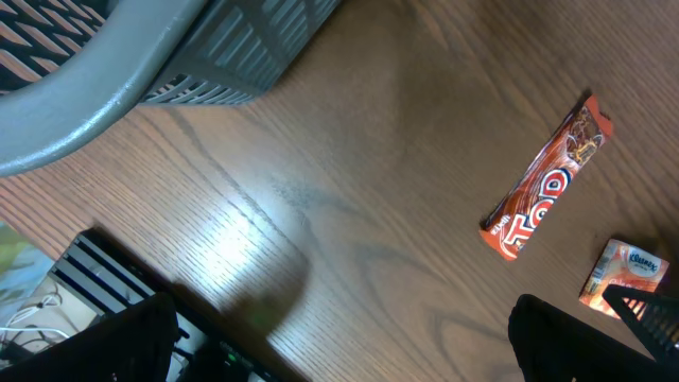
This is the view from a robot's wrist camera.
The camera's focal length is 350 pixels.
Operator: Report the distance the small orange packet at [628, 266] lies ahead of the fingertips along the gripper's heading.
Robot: Looks like 21.9 centimetres.
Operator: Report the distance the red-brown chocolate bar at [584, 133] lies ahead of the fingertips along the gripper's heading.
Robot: Looks like 27.2 centimetres.
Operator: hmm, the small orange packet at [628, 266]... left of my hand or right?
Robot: Right, judging by the image.
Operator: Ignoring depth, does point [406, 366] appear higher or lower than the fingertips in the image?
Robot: In the image, point [406, 366] appears lower than the fingertips.
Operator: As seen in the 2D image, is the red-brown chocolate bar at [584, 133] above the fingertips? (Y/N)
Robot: Y.
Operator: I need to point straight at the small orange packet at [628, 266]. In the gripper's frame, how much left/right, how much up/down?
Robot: You'd move 30.3 centimetres right and 15.8 centimetres down.
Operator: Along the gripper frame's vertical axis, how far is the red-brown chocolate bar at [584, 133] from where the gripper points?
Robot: It's 2.8 centimetres down in the gripper's frame.
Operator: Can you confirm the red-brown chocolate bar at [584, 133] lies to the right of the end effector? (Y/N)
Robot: Y.
